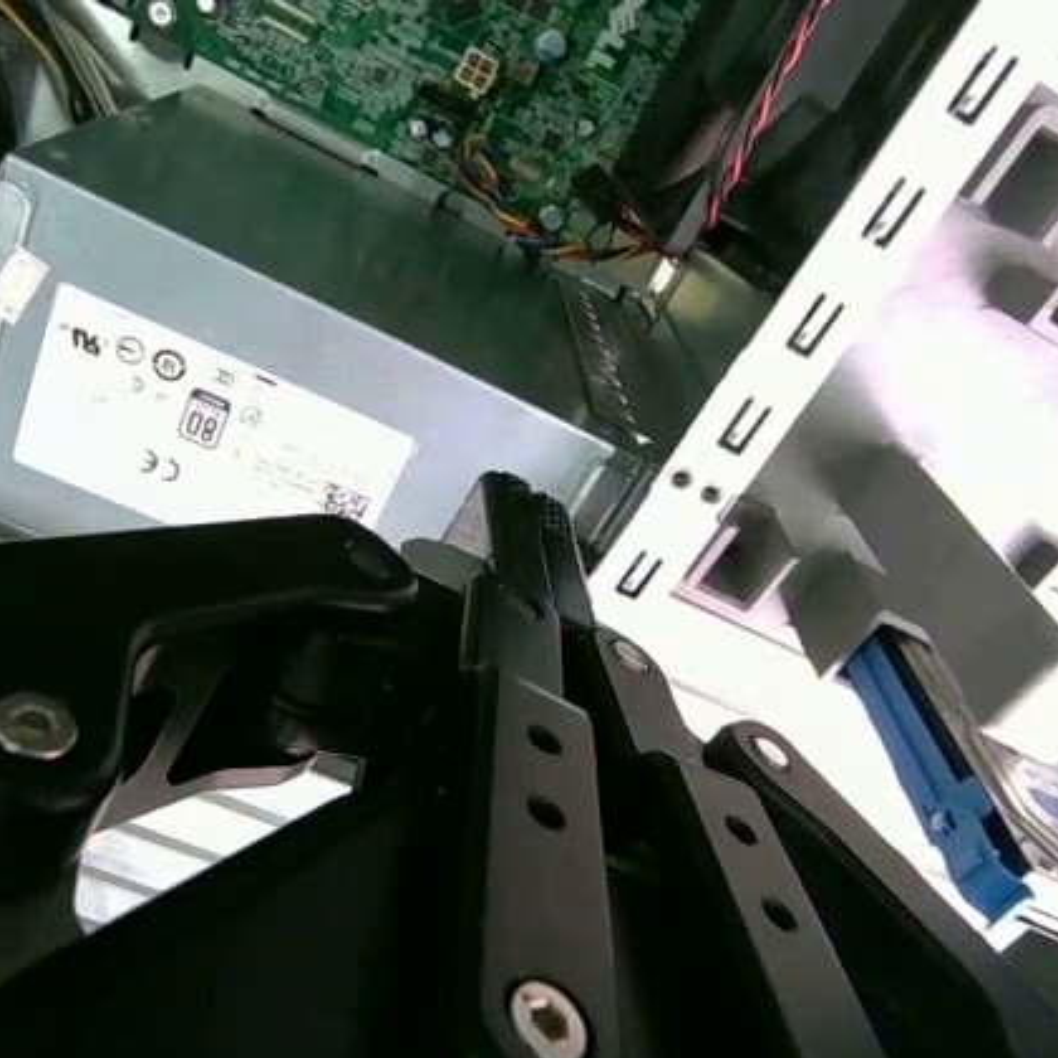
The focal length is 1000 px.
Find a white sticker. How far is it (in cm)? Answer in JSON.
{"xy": [144, 416], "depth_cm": 20.9}
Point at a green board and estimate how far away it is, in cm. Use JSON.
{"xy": [364, 64], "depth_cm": 29.6}
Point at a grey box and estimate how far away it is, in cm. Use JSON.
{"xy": [182, 212], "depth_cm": 20.0}
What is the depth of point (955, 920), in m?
0.098
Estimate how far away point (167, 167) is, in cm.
22.1
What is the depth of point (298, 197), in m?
0.253
